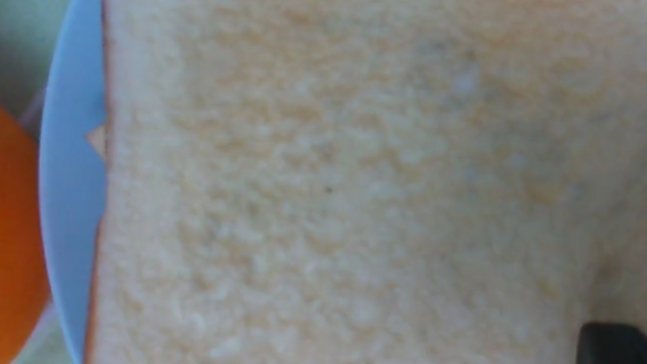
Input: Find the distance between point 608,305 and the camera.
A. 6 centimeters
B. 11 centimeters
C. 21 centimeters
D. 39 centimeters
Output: B
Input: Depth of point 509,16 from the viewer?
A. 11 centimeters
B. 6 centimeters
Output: A
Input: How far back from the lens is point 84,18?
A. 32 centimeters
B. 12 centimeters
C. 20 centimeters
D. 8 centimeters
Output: C
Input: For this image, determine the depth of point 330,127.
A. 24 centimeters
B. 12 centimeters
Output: B
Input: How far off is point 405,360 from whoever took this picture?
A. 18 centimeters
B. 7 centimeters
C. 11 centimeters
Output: C
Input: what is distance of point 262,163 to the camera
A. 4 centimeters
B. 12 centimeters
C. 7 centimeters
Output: B
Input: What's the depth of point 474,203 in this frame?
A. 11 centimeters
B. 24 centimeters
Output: A
